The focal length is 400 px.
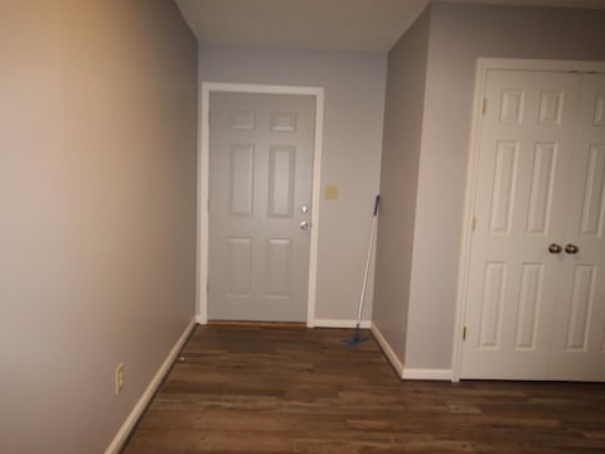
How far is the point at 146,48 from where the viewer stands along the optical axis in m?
2.08

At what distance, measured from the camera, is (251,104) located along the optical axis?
3.40 metres

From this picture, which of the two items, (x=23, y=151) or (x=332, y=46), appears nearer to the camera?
(x=23, y=151)

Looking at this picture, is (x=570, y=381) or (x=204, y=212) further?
(x=204, y=212)

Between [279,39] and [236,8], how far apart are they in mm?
580

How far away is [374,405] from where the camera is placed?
92.2 inches

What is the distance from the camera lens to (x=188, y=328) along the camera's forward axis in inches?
127

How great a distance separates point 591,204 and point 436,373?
1466 millimetres

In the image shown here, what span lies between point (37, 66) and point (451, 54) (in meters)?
2.21

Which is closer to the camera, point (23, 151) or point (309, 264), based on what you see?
point (23, 151)

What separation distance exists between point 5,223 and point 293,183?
8.45ft

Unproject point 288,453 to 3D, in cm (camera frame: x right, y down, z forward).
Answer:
(-7, 107, 187)

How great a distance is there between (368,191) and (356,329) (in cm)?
123

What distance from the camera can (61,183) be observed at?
129cm

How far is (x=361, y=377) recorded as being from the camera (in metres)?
2.69

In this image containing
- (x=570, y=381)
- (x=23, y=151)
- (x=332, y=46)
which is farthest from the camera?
(x=332, y=46)

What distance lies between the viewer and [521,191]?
2579 mm

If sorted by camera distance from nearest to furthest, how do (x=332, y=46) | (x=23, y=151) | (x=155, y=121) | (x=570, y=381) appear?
(x=23, y=151) → (x=155, y=121) → (x=570, y=381) → (x=332, y=46)

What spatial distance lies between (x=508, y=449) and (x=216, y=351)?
1.95 metres

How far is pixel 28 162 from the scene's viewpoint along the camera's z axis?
3.67ft

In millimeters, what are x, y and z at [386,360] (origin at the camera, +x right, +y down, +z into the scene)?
(620, 993, 2984)

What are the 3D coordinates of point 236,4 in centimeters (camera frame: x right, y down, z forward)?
(-43, -142, 259)

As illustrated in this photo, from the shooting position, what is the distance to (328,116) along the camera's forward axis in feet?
11.3
